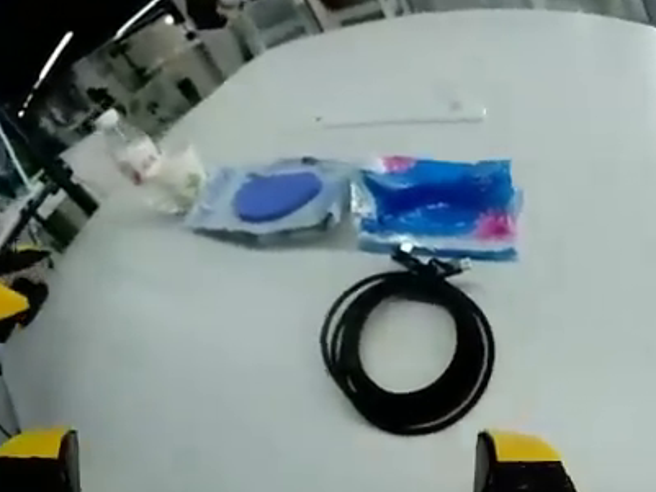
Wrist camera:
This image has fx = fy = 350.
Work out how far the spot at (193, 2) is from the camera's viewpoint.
107.4 inches.
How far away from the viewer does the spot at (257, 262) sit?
12.6 inches.
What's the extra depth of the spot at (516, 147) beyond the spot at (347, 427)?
4.4 inches.
